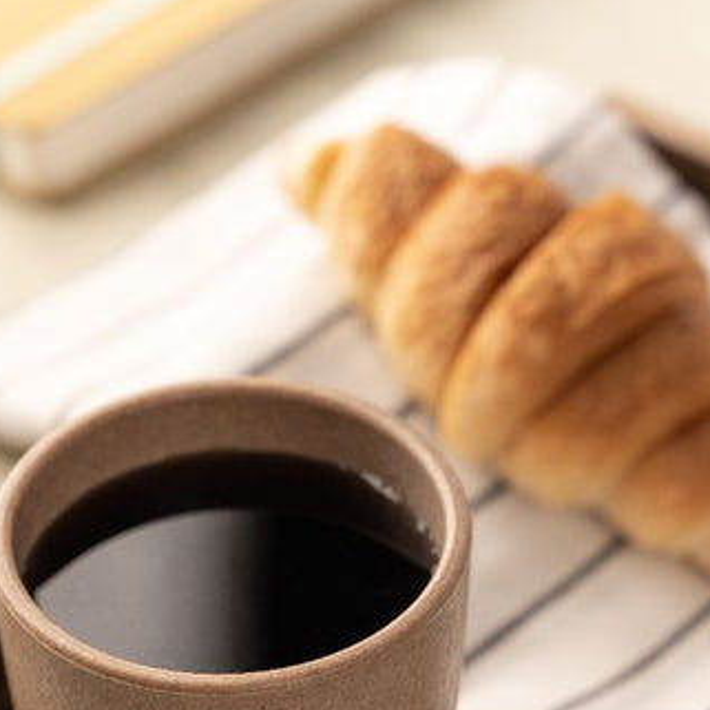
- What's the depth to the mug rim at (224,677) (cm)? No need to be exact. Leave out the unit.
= 58
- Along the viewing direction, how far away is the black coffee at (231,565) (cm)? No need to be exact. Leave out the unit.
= 64
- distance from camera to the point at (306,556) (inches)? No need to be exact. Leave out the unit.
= 25
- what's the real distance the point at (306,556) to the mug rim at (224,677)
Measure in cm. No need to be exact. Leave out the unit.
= 6
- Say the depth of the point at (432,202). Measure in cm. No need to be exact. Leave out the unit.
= 75
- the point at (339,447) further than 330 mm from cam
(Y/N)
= Y
